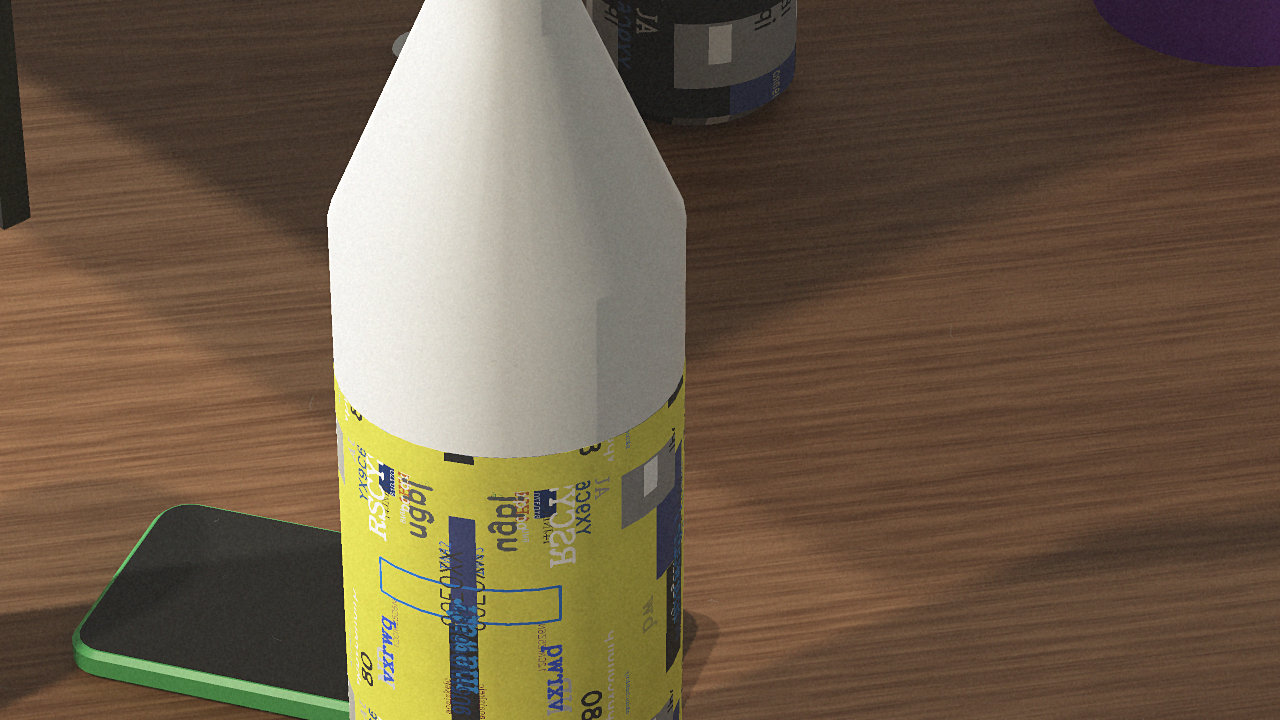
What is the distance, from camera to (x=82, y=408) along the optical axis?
3.822 ft

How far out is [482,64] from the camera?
855 mm

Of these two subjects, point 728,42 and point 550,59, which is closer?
point 550,59

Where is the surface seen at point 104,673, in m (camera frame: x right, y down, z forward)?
(-0.134, 0.079, 1.062)

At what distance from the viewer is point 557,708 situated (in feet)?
3.026

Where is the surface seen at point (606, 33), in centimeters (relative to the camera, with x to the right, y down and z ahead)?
(-1.0, -9.9, 128.3)

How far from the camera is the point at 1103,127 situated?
1.293 m

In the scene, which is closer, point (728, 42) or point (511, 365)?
point (511, 365)

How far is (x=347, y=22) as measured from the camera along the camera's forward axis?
53.03 inches

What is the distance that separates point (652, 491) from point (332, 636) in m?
0.182

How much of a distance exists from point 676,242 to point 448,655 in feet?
0.346

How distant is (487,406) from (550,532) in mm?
35

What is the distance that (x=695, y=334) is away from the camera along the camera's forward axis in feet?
3.926

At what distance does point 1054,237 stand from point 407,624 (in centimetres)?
37.8

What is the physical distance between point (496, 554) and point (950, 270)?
0.355 meters

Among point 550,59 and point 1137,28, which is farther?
point 1137,28

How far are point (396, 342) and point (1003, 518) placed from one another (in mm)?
290

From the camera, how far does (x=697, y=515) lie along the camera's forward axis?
1124 millimetres

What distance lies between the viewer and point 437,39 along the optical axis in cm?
85.9

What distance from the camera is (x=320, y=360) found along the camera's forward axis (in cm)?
118.5

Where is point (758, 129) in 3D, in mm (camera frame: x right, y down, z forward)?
(36, -70, 1292)
